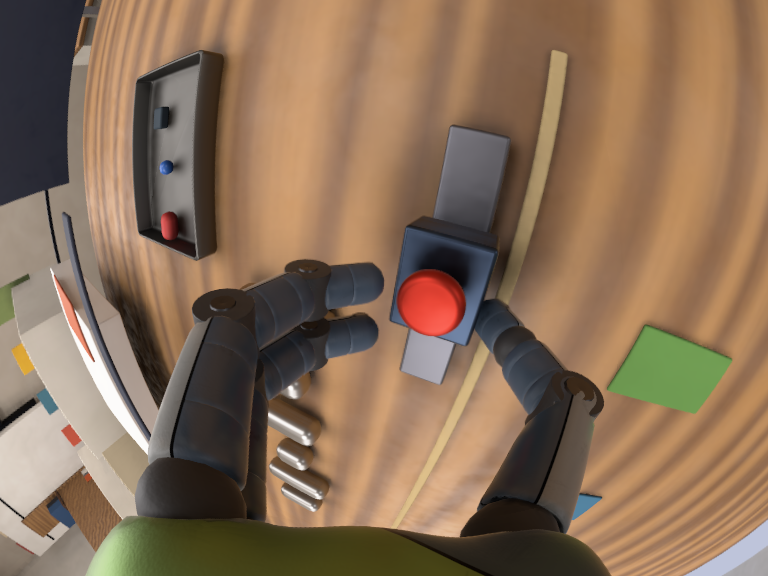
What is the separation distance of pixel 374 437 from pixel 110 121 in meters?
0.489

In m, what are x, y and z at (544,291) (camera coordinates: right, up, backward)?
(0.082, -0.002, -0.140)

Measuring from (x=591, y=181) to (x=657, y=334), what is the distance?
0.093 meters

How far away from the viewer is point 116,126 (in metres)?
0.232

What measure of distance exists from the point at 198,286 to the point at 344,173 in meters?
0.193

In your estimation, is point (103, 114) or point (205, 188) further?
point (103, 114)

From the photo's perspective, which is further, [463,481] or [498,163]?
[463,481]

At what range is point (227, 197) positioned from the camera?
196 mm

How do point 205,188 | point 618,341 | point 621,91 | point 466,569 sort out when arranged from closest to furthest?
point 466,569
point 621,91
point 618,341
point 205,188

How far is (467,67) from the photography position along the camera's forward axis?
0.369 ft

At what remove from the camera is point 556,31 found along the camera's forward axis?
88mm

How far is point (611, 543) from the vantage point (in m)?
0.191

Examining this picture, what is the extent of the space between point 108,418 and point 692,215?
1.254 meters

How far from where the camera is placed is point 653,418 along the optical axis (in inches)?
5.29

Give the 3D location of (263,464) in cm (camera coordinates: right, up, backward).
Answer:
(-3.0, -4.4, -6.3)

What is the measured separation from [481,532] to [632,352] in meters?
0.148

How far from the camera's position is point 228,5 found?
0.437 ft

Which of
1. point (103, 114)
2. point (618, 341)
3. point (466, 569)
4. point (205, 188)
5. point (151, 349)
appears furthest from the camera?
point (151, 349)

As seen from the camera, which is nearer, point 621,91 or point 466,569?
point 466,569

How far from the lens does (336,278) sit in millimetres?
100

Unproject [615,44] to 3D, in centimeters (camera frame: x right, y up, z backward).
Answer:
(10.8, 11.3, -7.8)

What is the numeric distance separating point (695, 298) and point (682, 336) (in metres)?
0.024

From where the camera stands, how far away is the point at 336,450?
0.875ft
